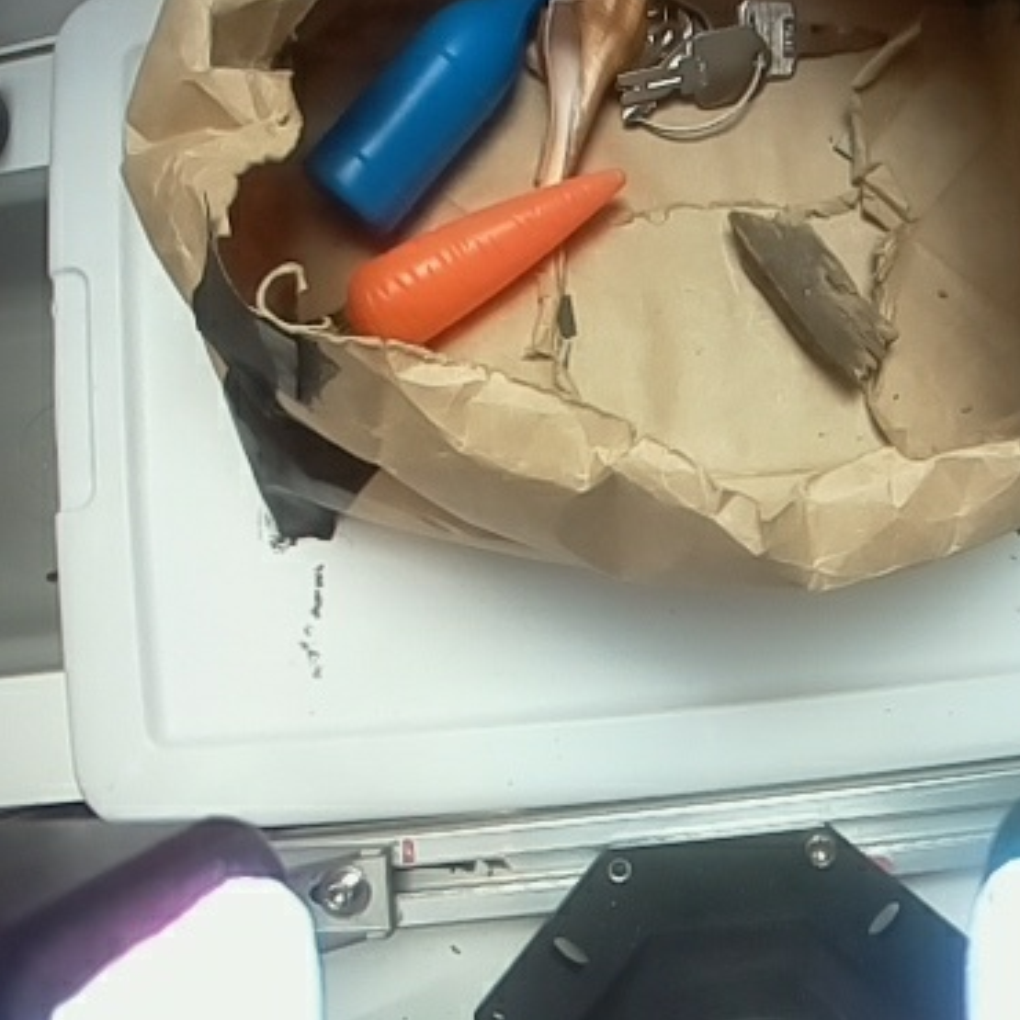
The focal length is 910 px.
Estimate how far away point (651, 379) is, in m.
0.302
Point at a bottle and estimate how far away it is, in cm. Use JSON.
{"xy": [439, 84], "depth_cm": 28.6}
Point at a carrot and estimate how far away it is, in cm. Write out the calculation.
Pixel: (483, 257)
Endpoints: (466, 213), (507, 288)
Size in the image = sqrt((507 - 466)**2 + (288 - 213)**2) = 85 px
Real size ~ 2.6 cm
Distance from the camera = focal length * real size / size in the image = 910 * 2.6 / 85 = 27.8 cm
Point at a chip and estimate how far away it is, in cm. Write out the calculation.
Pixel: (809, 301)
Endpoints: (748, 214), (876, 373)
Size in the image = sqrt((876 - 748)**2 + (373 - 214)**2) = 204 px
Real size ~ 6.6 cm
Distance from the camera = focal length * real size / size in the image = 910 * 6.6 / 204 = 29.4 cm
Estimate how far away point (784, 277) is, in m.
0.289
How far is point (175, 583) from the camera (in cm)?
30.0
